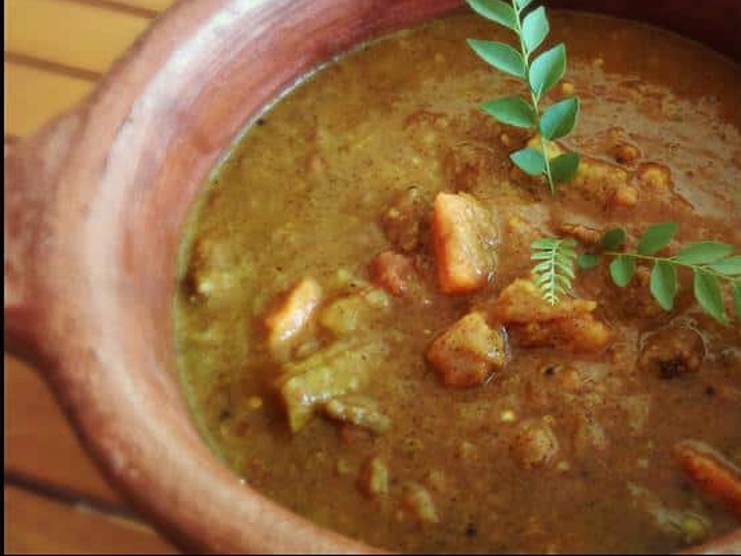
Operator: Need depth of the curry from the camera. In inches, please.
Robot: 16.3 inches
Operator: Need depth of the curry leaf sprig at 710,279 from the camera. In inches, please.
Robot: 16.1 inches
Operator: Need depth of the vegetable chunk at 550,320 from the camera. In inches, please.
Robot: 16.4 inches
